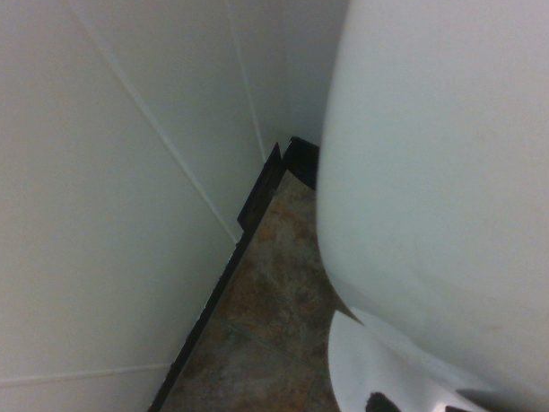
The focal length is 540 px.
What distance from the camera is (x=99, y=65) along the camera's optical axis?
11.21 inches

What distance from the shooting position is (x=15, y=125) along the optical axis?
247 mm

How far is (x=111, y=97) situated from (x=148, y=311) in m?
0.275

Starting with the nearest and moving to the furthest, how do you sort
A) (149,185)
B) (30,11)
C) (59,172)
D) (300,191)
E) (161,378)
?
(30,11), (59,172), (149,185), (161,378), (300,191)

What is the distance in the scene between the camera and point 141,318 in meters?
0.517

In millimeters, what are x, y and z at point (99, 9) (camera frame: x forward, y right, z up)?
(266, -85, 95)

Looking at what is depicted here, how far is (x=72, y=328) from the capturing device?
387 millimetres

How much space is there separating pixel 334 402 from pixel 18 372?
0.549 meters

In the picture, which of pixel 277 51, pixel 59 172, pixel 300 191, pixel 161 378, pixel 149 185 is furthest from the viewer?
pixel 300 191

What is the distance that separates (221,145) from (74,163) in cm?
21.9

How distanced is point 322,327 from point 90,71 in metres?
0.624

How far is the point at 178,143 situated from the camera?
1.365ft

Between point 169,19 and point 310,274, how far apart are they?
56.6 cm

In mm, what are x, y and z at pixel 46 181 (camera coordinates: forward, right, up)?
(285, -118, 13)

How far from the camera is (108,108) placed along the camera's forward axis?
0.310 meters

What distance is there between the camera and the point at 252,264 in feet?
2.690

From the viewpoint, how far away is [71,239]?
33.2 centimetres

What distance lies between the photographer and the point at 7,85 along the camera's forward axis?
0.233 meters

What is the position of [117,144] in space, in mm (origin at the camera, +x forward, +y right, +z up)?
(336, -96, 38)

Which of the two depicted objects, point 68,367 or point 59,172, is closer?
point 59,172

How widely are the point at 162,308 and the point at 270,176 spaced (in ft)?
0.867

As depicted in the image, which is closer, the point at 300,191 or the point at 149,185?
the point at 149,185

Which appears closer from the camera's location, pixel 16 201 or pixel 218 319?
pixel 16 201
